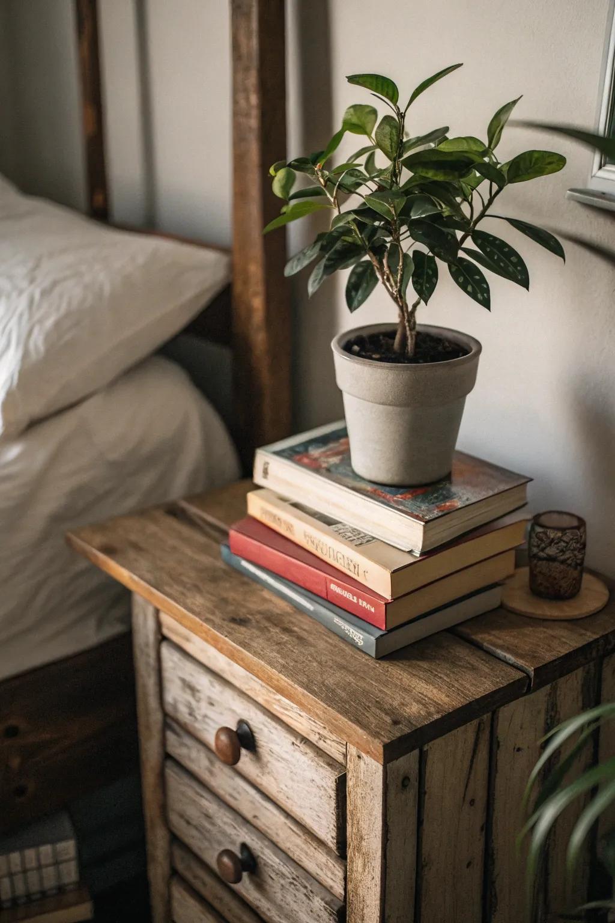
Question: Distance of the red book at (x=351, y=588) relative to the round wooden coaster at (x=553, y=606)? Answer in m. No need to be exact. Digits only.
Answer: 0.2

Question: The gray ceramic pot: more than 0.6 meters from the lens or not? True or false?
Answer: True.

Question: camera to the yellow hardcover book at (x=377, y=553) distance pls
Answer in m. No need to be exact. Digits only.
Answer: 1.2

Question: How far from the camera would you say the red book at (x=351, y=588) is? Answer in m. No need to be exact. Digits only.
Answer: 1.2

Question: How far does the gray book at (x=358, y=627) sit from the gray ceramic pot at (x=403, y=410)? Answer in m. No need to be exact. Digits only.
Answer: 0.2

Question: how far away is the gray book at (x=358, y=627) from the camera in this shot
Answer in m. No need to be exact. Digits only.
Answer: 1.2

